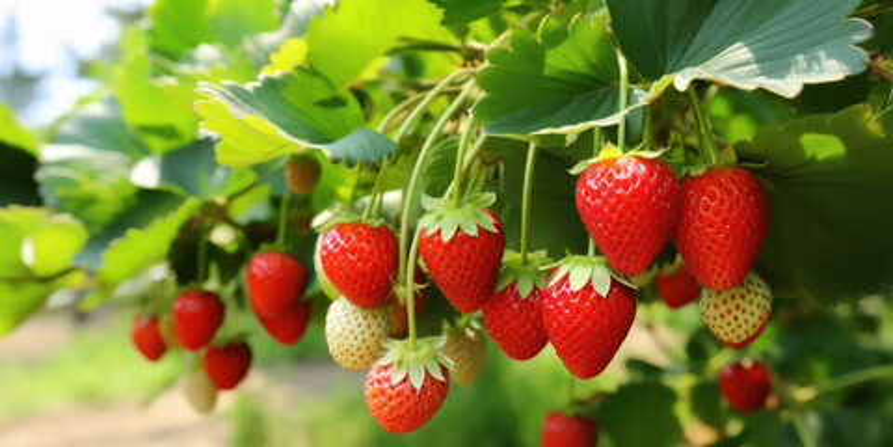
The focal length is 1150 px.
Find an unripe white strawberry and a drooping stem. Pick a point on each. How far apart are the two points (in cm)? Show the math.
Unripe white strawberry: pixel (737, 311), depth ≈ 38.7 cm
Drooping stem: pixel (408, 202), depth ≈ 40.4 cm
Offset in the image plane ≈ 11.7 cm
Depth offset = 40.4 - 38.7 = 1.7 cm
Distance = sqrt(offset in the image plane^2 + depth offset^2) = sqrt(11.7^2 + 1.7^2) = 11.8 cm
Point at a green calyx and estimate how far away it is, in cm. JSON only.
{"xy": [611, 155], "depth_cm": 36.6}
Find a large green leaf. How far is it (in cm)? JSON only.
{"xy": [289, 120], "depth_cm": 40.5}
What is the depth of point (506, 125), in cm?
37.7
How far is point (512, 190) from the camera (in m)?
0.434
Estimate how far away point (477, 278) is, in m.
0.398
